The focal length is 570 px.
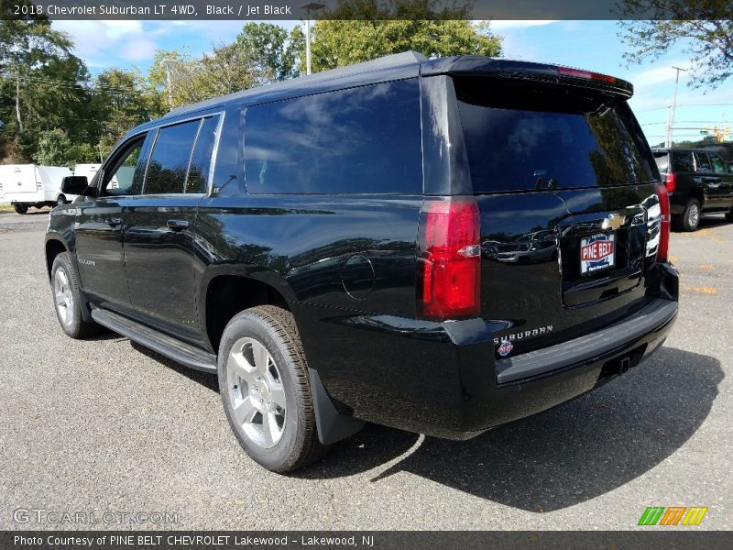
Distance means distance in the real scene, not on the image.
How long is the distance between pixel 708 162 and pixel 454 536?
46.3 ft

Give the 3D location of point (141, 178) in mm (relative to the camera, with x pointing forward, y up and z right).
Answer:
(4043, 689, -1603)

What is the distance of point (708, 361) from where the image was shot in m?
4.43

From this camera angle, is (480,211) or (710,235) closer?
(480,211)

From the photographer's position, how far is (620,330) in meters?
2.73

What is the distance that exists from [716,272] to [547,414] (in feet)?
20.0

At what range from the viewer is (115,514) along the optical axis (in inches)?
102

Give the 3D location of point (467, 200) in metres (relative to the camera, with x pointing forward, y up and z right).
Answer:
(2.16, 0.28, 0.39)

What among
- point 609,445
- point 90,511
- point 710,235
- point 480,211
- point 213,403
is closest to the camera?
point 480,211

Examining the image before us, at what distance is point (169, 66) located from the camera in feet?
151

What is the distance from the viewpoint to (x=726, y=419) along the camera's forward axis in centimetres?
342

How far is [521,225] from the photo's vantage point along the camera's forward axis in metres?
2.27

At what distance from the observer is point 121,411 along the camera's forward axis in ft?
12.1

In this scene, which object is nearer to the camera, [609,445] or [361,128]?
[361,128]

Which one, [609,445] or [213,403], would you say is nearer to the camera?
[609,445]

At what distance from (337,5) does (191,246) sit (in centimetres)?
2894

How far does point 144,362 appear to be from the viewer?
15.3 ft

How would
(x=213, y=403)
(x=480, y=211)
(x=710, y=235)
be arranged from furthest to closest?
(x=710, y=235)
(x=213, y=403)
(x=480, y=211)

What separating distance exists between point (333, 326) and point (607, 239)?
4.41ft

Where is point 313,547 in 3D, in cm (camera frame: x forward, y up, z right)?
(235, -113, -22)

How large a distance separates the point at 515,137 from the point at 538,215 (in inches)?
14.1

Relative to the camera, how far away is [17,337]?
540 centimetres

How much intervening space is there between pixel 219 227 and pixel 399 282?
1280 mm
